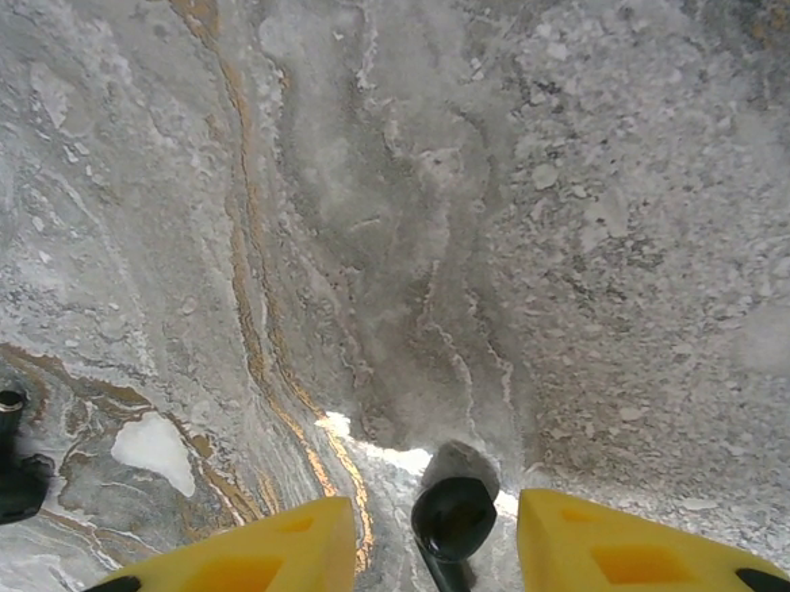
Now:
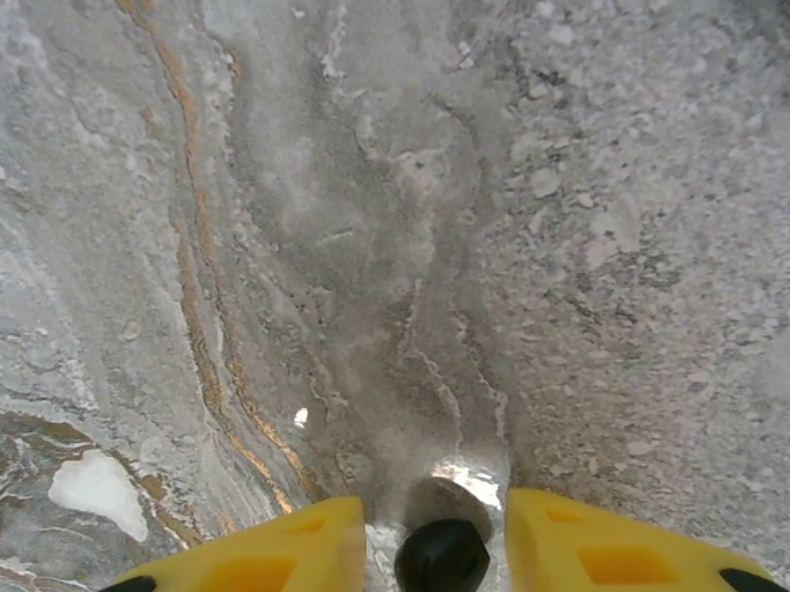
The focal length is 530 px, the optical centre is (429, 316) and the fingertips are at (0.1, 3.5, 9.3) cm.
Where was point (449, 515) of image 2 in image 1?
[461, 474]
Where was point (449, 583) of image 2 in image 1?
[459, 527]
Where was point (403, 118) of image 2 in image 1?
[424, 122]
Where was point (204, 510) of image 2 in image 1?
[245, 468]
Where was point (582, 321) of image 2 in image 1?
[578, 297]
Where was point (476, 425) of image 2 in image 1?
[486, 391]
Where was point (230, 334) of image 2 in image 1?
[273, 309]
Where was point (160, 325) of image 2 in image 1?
[213, 300]
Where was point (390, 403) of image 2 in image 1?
[410, 371]
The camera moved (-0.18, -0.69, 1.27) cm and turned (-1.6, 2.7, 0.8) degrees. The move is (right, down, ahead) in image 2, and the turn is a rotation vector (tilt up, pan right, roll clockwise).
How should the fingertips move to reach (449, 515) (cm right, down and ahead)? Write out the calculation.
Same point in image 1: (461, 474)
Lens distortion: small
Corrected for the turn = (461, 474) rotated by (1.6, -2.7, -0.8) degrees = (438, 457)
Parallax in y = 457 - 515 = -58 px
Pixels from centre = 457 - 316 = 141 px
Depth = (focal length * move down - pixels from centre * move ahead) / parallax = (530 * (-0.69) - 141 * 1.27) / (-58) = (-365.7 - 179.07) / (-58) = -544.77 / (-58) = 9.4 cm
Right of the camera = (x - centre x) * depth / focal length = (449 - 429) * 9.4 / 530 = 0.4 cm
Down from the camera = (y - centre y) * depth / focal length = (515 - 316) * 9.4 / 530 = 3.5 cm
Offset = (right, down, depth) - fingertips = (0.4, 3.5, 9.4) - (0.1, 3.5, 9.3) = (0.3, 0.0, 0.1) cm
Between the fingers? yes
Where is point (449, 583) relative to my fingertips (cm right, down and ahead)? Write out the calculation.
Same point in image 1: (459, 527)
Lens distortion: small
Corrected for the turn = (459, 527) rotated by (1.6, -2.7, -0.8) degrees = (437, 509)
Parallax in y = 509 - 583 = -74 px
Pixels from centre = 509 - 316 = 193 px
Depth = (focal length * move down - pixels from centre * move ahead) / parallax = (530 * (-0.69) - 193 * 1.27) / (-74) = (-365.7 - 245.11) / (-74) = -610.81 / (-74) = 8.3 cm
Right of the camera = (x - centre x) * depth / focal length = (449 - 429) * 8.3 / 530 = 0.3 cm
Down from the camera = (y - centre y) * depth / focal length = (583 - 316) * 8.3 / 530 = 4.2 cm
Offset = (right, down, depth) - fingertips = (0.3, 4.2, 8.3) - (0.1, 3.5, 9.3) = (0.2, 0.7, -1.0) cm
Between the fingers? yes
